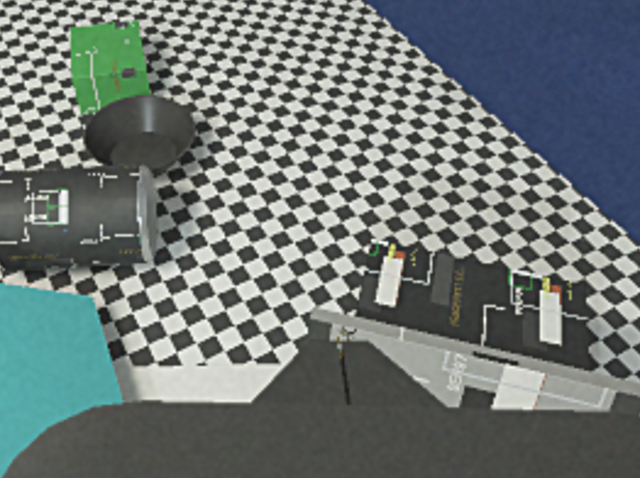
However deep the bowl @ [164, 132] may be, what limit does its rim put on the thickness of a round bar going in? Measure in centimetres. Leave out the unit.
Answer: 9.1
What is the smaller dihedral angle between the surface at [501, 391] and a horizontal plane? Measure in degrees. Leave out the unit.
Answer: 67
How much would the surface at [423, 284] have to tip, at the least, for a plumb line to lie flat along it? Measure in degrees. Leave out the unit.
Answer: 90
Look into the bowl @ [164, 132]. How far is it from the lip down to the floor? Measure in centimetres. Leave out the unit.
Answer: 2.7
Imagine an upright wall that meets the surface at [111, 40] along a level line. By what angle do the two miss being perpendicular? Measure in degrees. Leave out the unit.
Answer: 0
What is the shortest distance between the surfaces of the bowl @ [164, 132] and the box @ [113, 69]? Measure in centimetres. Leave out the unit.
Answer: 2.4
